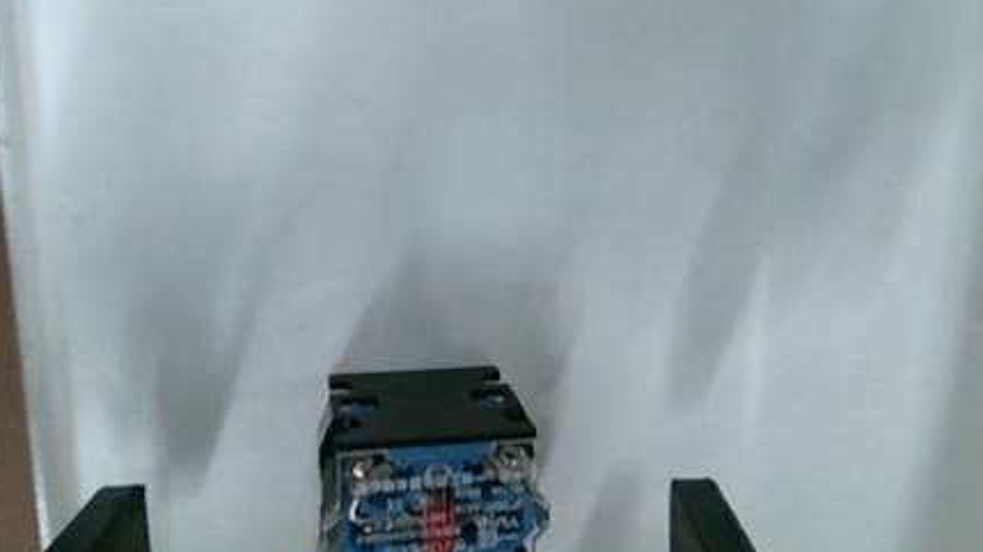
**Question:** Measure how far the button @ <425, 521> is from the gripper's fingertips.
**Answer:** 1.8 cm

